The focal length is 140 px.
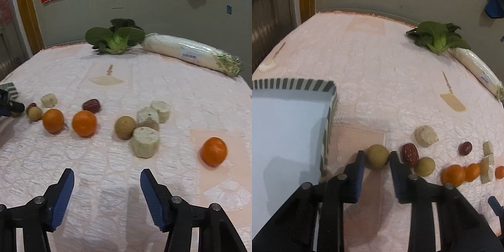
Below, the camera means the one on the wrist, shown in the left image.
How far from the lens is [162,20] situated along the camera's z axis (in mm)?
525

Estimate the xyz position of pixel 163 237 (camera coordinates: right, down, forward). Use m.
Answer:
(0.040, 0.101, 0.099)

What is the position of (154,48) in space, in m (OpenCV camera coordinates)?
(0.093, -0.233, 0.377)

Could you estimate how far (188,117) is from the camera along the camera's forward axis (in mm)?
207

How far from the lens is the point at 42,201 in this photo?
0.06 m

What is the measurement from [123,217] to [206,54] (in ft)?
1.35

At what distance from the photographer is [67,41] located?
25.93 inches

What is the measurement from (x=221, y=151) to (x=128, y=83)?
20.6cm

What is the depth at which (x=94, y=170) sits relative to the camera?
14.9 cm

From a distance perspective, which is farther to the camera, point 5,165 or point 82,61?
point 82,61

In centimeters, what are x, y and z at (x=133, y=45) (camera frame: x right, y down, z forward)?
(3.4, -26.4, 41.3)

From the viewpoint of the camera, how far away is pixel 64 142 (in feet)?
0.57

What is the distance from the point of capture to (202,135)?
183 mm

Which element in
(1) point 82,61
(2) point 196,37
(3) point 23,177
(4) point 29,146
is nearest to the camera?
(3) point 23,177

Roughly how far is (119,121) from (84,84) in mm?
150

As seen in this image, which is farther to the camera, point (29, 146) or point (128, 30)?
point (128, 30)

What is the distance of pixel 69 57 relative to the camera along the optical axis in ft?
1.32

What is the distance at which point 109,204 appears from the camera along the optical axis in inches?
4.82

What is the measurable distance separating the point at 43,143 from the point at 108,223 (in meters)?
0.14

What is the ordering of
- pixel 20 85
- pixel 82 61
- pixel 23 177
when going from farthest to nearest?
pixel 82 61 → pixel 20 85 → pixel 23 177

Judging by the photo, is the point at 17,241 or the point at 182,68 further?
the point at 182,68

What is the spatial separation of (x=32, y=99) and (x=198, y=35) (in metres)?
0.75

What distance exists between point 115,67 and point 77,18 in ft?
1.71
